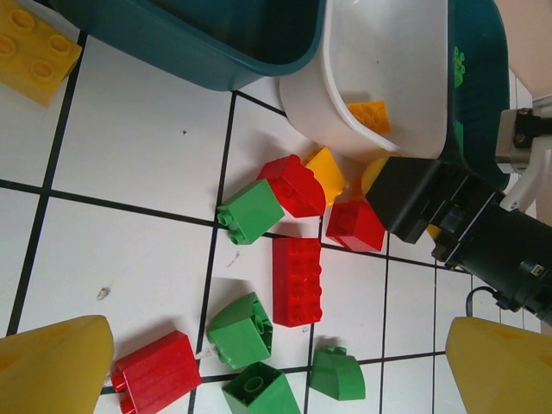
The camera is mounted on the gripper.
Prompt: Which horizontal direction does the green lego at pixel (254, 210) take toward the red lego at pixel (159, 373) in this image, right or left?
Response: Left

Prompt: what move in the camera's directions, left/right, up/down and forward/back, gets the teal tray at pixel (221, 45) to where the green lego at pixel (254, 210) is?
Response: Right: 13 mm / down: 83 mm / forward: 65 mm

Prompt: Does the green lego at pixel (254, 210) measure less than 90 mm in width?
Response: Yep

